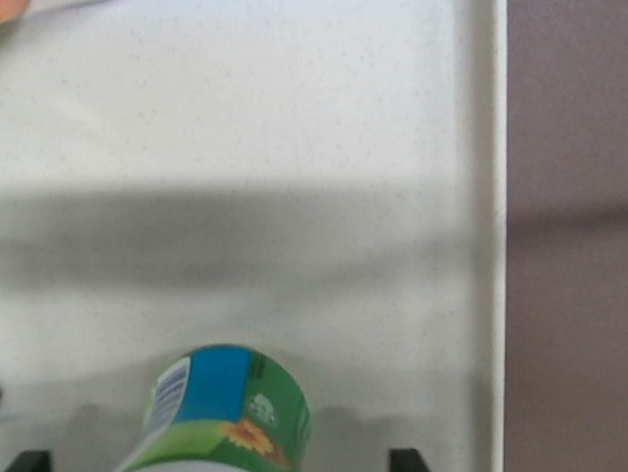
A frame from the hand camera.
Input: depth from camera for point (71, 257)
Report lengths in cm.
Output: 17.2
Input: is the camera less than 10 cm away from point (128, 360)
Reply YES or NO.
Output: NO
Input: What is the true 3D distance from point (194, 212) to point (349, 385), in cm?
Output: 7.1
Input: How much distance separates the camera from point (593, 37), in cm?
Output: 16.7
